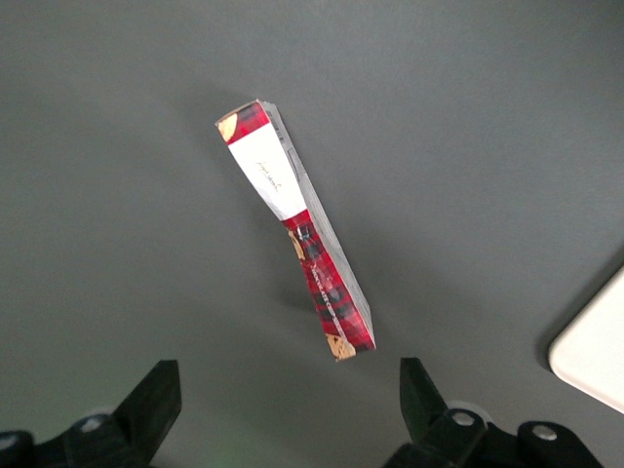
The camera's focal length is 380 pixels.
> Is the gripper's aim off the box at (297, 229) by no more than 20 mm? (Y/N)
N
